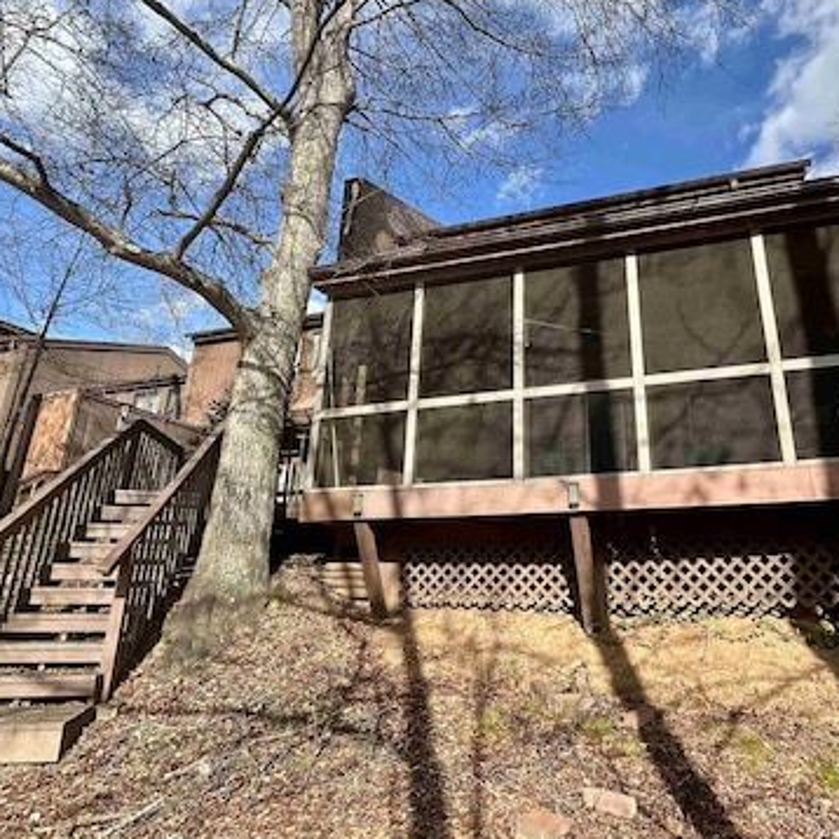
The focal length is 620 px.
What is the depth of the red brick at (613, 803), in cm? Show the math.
Endpoints: (582, 796), (638, 810)
Actual size ≈ 30.6 cm
Apparent size = √((638 - 582)² + (810 - 796)²) = 58 px
Depth = focal length · actual size / apparent size = 620 · 30.6 / 58 = 327.1 cm
